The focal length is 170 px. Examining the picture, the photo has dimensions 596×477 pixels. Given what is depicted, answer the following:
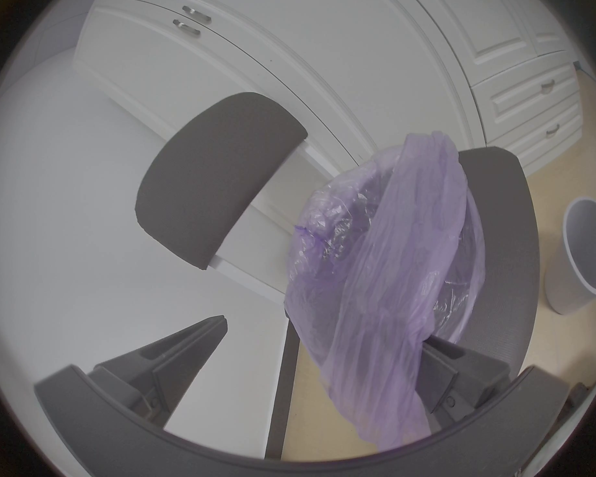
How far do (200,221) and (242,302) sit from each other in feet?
1.71

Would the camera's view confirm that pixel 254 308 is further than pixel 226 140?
Yes

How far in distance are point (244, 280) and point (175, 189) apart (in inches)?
8.28

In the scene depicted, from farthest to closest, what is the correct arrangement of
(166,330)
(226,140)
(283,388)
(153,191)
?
(283,388), (166,330), (226,140), (153,191)

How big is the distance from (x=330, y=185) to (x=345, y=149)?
225 mm

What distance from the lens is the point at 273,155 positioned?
12.64 inches

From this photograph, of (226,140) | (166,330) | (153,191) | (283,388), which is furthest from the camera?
(283,388)

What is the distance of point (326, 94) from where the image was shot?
32.5 centimetres

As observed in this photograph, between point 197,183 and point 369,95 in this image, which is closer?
point 197,183

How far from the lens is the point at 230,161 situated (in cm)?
28.3

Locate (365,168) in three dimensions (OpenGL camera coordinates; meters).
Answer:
(0.118, 0.121, -0.267)

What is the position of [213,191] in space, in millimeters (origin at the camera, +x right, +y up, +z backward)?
(-149, 83, -272)

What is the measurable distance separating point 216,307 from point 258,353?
271 millimetres

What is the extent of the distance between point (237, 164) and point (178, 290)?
20.30 inches

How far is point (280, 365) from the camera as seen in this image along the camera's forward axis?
0.66 m

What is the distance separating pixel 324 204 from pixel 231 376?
694mm

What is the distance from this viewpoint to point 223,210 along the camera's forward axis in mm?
281

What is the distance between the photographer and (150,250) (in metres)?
0.49

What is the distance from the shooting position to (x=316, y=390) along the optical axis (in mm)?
548

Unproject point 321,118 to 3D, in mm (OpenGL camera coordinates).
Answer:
(60, 309, -374)

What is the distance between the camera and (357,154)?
432 millimetres

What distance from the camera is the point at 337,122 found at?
0.37 metres
